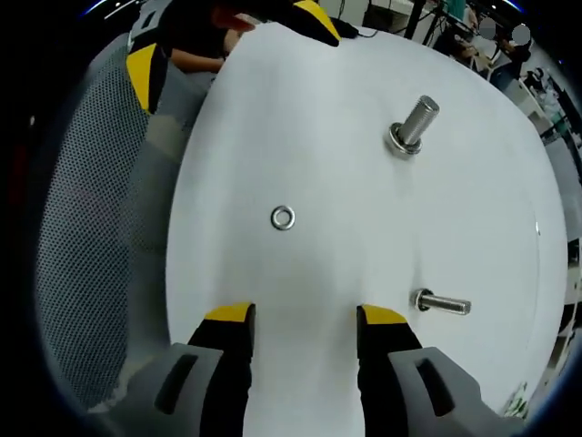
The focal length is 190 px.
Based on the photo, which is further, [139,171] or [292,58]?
[292,58]

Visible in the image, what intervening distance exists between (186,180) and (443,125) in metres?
0.304

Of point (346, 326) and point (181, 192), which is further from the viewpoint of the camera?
point (181, 192)

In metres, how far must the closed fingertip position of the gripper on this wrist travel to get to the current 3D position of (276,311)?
0.022

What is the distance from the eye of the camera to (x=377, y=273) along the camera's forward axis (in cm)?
13.8

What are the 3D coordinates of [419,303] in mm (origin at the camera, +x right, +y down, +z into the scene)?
(97, 64, 121)

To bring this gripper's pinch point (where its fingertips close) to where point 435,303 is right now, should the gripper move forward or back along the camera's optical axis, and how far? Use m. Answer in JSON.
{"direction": "back", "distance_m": 0.022}

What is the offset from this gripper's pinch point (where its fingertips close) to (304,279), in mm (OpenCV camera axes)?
(1, -20, 13)

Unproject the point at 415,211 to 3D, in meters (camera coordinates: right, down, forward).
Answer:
(0.103, -0.010, 0.147)

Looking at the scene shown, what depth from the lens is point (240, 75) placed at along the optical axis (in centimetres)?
19.5

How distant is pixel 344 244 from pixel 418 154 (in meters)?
0.124

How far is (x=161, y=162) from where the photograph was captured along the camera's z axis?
0.164 metres

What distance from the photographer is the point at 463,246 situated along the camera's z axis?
0.453 feet

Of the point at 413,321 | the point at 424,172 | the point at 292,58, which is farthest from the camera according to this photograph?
the point at 292,58

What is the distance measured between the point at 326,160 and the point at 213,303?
15.3 centimetres

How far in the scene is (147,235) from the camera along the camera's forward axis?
0.492ft

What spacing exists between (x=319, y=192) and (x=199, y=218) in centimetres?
10.4

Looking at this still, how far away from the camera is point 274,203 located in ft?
0.500

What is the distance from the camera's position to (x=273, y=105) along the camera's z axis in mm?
177

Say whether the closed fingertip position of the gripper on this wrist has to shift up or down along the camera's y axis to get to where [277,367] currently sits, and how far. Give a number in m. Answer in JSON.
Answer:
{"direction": "down", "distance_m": 0.054}

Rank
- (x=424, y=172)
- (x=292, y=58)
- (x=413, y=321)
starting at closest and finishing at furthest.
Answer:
1. (x=413, y=321)
2. (x=424, y=172)
3. (x=292, y=58)

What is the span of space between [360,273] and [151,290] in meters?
0.199

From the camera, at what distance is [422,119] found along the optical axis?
111 millimetres

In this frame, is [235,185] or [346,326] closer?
[346,326]

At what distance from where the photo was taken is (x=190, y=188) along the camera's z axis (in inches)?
6.27

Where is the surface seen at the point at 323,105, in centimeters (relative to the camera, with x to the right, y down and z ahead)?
(2.7, -12.4, 17.5)
